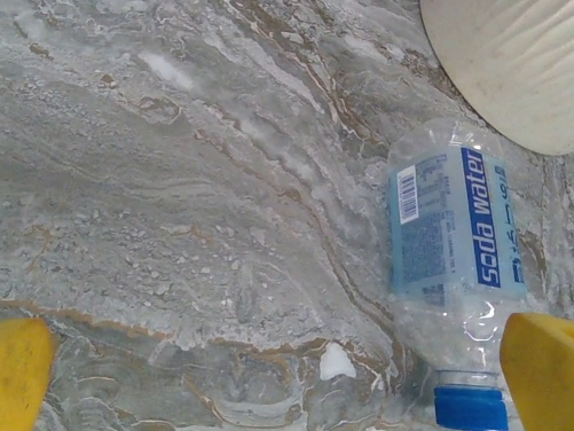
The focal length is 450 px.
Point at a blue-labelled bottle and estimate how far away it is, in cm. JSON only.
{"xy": [458, 285], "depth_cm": 21.6}
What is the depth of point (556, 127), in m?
0.34
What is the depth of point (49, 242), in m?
0.19
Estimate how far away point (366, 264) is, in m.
0.26
